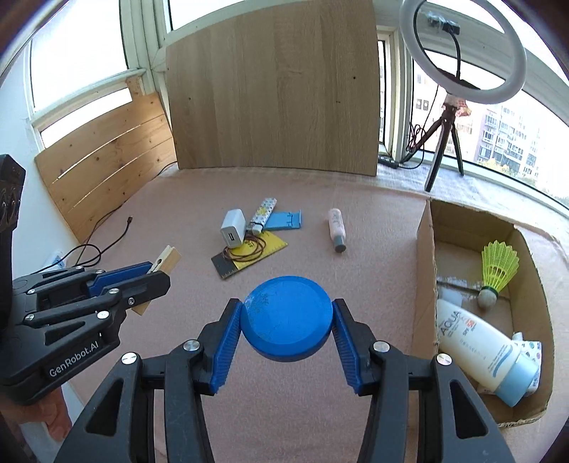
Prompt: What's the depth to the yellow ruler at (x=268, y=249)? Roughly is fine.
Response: About 0.30 metres

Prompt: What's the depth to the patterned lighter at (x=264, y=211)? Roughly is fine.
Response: About 0.33 metres

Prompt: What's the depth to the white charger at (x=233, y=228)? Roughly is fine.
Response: About 0.28 metres

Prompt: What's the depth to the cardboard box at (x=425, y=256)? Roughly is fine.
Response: About 0.21 metres

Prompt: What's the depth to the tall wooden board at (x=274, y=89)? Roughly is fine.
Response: About 0.38 metres

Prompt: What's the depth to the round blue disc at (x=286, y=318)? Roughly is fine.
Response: About 0.10 metres

